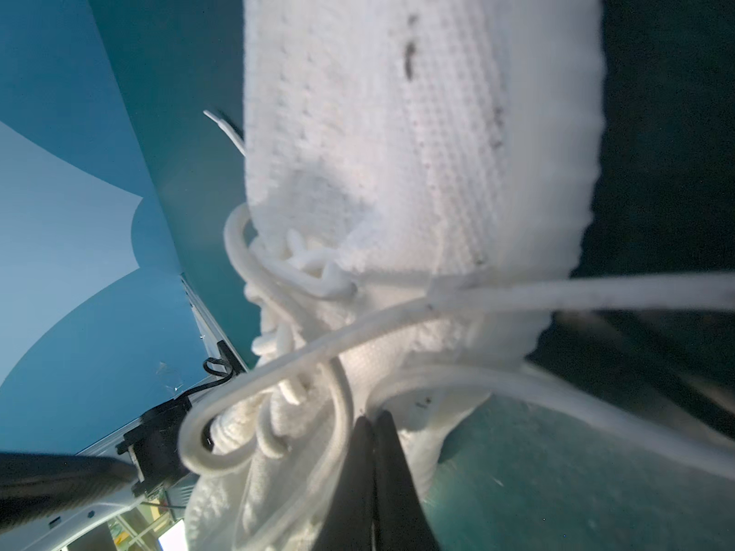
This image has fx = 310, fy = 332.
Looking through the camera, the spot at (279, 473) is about 10.3 centimetres away.
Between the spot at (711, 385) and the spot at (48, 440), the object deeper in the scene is the spot at (48, 440).
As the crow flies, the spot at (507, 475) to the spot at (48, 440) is 86.5 centimetres.
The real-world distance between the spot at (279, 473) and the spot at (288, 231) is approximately 7.2 centimetres.
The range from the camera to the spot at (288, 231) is 8.9 centimetres.
